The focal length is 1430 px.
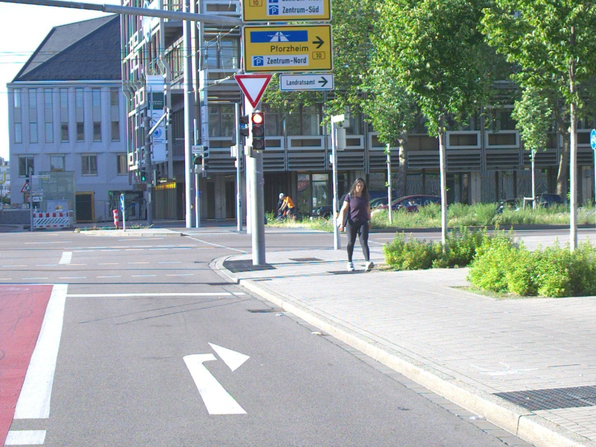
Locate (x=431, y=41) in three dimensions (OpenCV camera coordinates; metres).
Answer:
(2.43, -3.29, 25.99)

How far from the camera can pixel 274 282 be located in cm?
2389

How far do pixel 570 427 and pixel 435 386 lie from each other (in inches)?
111

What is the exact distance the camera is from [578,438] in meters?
8.51

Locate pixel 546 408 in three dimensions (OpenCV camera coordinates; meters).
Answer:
(1.68, 1.24, 9.64)

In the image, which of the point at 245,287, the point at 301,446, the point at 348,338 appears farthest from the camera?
the point at 245,287

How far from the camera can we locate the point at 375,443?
9087mm

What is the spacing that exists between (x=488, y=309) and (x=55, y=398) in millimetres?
7526

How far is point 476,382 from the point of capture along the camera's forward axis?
11.2 metres

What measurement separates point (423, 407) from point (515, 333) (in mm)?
3968

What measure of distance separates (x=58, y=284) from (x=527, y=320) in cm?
1139

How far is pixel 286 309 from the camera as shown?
19.7 meters

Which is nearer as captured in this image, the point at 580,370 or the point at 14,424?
the point at 14,424

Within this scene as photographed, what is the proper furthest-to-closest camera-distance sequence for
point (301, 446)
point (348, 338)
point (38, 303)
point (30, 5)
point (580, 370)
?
point (30, 5) → point (38, 303) → point (348, 338) → point (580, 370) → point (301, 446)

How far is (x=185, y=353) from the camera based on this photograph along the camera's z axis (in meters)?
14.3

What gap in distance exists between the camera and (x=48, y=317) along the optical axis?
60.6 feet

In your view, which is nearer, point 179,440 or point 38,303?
point 179,440

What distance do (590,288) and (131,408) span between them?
9.44 metres

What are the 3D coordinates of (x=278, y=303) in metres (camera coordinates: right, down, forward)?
(-0.29, 1.17, 20.96)

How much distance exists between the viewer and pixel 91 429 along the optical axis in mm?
9623

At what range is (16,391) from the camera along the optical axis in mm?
11462

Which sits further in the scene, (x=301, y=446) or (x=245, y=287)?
(x=245, y=287)

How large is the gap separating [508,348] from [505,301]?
17.3 ft
